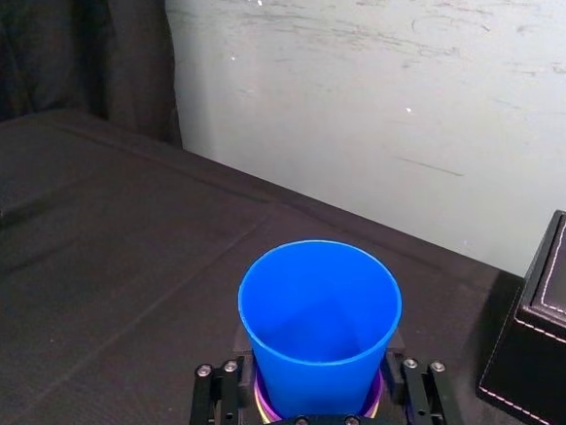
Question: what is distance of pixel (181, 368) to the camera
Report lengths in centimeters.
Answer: 29.6 cm

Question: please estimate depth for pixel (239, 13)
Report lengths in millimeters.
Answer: 750 mm

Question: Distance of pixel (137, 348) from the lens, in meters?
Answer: 0.311 m

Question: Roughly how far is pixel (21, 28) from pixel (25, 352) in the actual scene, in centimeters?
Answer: 60.9 cm

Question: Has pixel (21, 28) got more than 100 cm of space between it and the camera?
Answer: no

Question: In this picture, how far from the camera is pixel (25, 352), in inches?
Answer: 12.2 in

